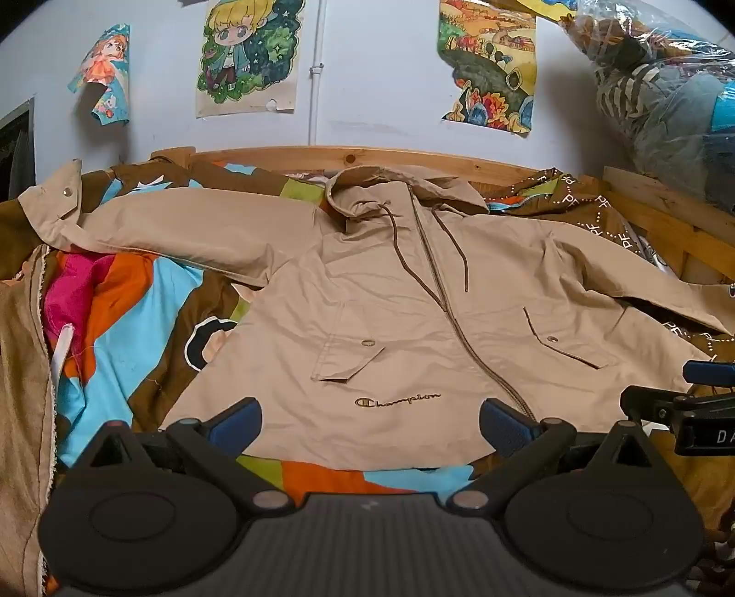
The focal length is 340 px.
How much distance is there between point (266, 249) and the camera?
1.533ft

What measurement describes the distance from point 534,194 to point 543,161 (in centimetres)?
20.8

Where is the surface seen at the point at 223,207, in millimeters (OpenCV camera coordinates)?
(-235, -176, 489)

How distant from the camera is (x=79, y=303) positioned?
24.0 cm

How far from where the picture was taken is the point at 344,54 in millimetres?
628

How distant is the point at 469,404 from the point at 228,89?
0.859 meters

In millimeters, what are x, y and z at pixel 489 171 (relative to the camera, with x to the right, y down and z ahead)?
(280, -342, 710)

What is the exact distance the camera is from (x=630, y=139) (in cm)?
51.8

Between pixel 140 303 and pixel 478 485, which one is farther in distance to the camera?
pixel 140 303

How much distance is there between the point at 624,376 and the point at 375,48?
32.61 inches

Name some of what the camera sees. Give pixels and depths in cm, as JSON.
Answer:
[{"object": "colourful blanket", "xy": [138, 294], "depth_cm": 30.8}, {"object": "beige jacket", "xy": [414, 299], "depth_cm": 48.1}, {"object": "wooden headboard", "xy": [349, 159], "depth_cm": 69.9}]

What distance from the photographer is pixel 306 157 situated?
2.274ft

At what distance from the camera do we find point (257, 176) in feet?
1.942

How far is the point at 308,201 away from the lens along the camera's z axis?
0.592 meters

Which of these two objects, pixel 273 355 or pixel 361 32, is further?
pixel 361 32

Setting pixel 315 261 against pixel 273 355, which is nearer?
pixel 273 355

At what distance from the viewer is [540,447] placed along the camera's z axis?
7.5 centimetres

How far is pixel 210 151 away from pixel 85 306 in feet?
2.106
